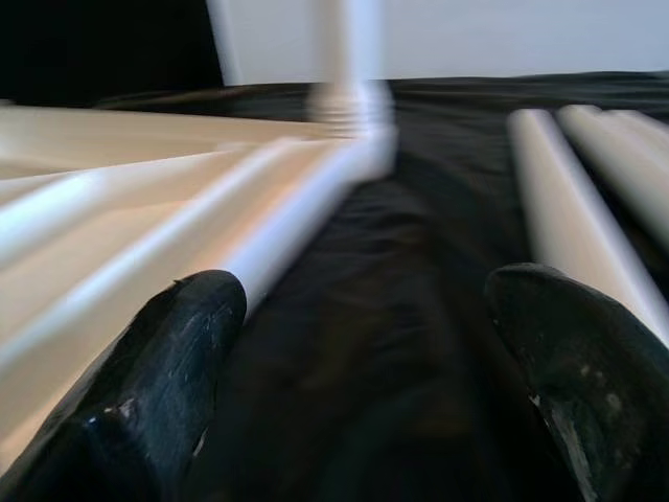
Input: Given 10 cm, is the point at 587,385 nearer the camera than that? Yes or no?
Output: yes
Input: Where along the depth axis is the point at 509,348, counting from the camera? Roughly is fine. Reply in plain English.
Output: The camera's distance to the point at 509,348 comes out to 9 cm.
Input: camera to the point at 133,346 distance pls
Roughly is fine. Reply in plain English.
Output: The point at 133,346 appears at a camera distance of 6 cm.
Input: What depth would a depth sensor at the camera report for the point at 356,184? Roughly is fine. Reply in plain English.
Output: From where the picture was taken, the point at 356,184 is about 34 cm away.
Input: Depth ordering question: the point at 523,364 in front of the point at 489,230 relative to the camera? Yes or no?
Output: yes
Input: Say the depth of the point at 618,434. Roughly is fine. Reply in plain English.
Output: In camera coordinates, the point at 618,434 has a depth of 6 cm.
